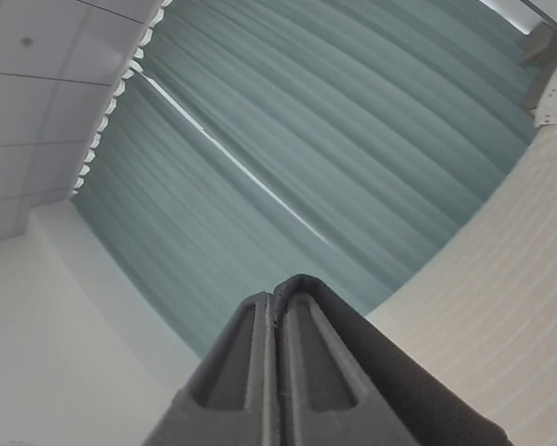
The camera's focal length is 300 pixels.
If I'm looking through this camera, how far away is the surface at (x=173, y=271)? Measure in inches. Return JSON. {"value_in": 96.7}
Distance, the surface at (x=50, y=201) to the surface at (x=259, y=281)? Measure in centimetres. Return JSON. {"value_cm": 224.7}
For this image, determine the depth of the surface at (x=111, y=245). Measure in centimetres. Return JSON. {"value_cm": 269.2}
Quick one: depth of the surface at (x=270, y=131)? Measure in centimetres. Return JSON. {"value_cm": 183.1}
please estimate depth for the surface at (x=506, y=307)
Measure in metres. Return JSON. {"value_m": 0.729}
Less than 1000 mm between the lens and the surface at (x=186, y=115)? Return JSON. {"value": false}
